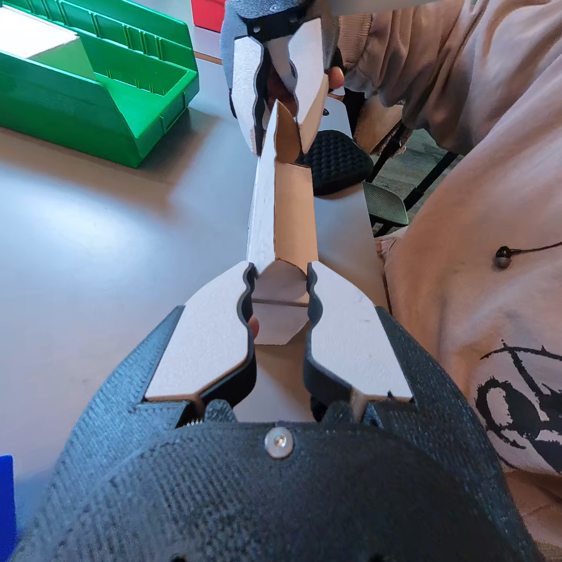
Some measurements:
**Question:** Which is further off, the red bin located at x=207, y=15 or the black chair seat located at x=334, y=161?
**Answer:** The red bin sits farther back.

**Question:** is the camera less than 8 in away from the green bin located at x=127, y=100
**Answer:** nope

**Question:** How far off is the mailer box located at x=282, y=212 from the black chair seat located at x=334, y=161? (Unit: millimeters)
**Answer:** Around 300 mm.

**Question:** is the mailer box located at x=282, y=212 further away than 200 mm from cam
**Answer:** nope

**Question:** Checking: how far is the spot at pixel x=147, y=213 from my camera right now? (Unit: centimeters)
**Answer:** It's about 28.9 cm away.

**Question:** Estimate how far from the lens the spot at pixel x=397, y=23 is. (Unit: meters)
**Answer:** 0.280 m.

